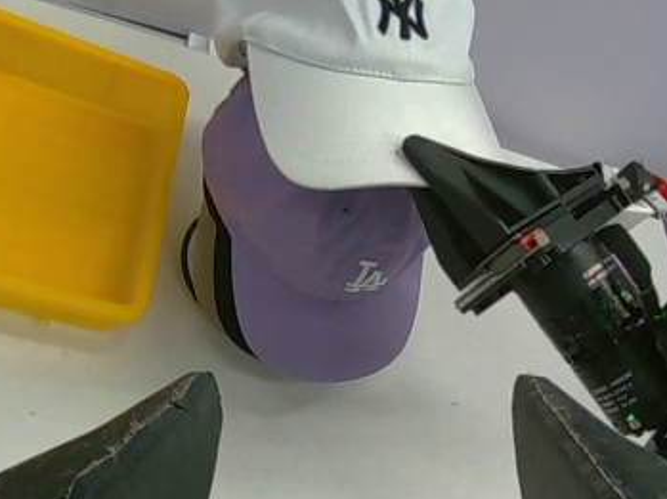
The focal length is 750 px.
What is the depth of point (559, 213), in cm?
40.6
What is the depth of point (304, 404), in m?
0.667
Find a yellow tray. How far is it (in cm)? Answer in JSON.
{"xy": [4, 151], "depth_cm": 62.0}
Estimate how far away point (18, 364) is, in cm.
56.0
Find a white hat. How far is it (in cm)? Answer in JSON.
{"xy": [343, 4], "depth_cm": 42.6}
